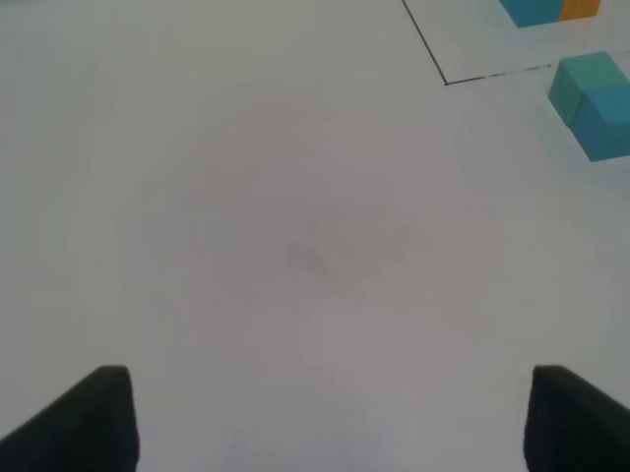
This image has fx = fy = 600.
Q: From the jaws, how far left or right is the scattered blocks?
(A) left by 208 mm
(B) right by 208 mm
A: (B)
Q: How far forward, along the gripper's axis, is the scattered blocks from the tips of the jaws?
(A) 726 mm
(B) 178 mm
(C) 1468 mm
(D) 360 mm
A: (D)
